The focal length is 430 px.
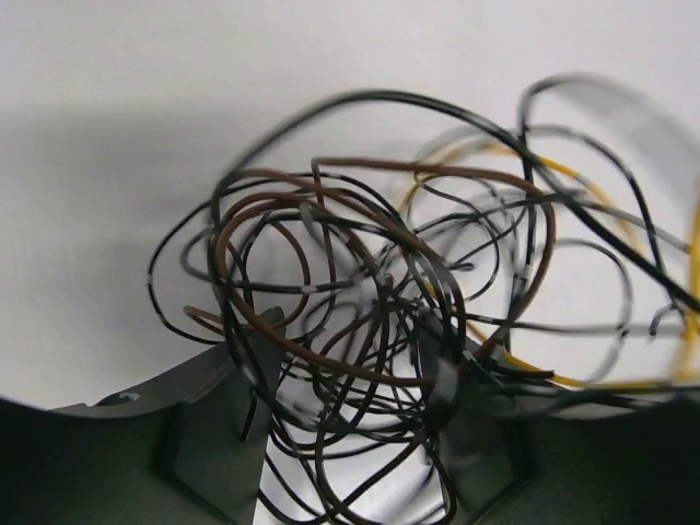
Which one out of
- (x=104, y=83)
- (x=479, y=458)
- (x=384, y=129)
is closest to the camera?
(x=479, y=458)

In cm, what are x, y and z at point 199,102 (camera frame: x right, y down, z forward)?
(-4.9, -5.4, 13.7)

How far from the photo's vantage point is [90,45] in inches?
5.01

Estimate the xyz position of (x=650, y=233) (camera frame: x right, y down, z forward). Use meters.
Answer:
(0.136, -0.016, 0.194)

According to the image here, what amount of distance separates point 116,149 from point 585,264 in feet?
0.61

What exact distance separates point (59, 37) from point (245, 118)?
57mm

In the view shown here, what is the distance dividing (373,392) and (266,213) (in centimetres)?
7.2

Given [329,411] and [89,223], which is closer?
[89,223]

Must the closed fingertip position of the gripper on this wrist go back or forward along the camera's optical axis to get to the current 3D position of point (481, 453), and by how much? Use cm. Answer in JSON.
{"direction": "back", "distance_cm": 7.4}

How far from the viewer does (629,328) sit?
0.644 ft

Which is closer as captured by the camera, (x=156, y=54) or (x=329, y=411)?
(x=156, y=54)

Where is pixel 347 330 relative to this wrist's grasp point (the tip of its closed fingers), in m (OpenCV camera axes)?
(0.000, 0.005, 0.007)

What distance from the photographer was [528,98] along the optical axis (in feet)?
0.56

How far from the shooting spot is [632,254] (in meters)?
0.19

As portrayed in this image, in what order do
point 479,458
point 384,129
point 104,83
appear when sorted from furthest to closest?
point 384,129, point 104,83, point 479,458

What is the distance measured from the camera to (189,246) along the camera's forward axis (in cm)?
14.0

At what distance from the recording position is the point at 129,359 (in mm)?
138

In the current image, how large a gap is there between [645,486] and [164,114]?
0.479ft

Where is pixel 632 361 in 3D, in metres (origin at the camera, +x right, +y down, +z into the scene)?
(0.131, 0.043, 0.199)

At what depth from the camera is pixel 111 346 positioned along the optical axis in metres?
0.14

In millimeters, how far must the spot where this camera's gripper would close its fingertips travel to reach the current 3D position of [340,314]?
8

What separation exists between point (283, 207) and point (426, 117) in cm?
6.5

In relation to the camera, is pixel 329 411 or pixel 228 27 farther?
pixel 329 411

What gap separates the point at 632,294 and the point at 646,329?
2.0cm

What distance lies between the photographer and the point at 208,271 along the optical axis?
0.14 m

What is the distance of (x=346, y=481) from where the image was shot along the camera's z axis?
164 mm

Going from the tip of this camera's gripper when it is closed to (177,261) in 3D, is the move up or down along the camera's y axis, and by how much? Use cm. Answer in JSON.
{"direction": "up", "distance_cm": 2.0}
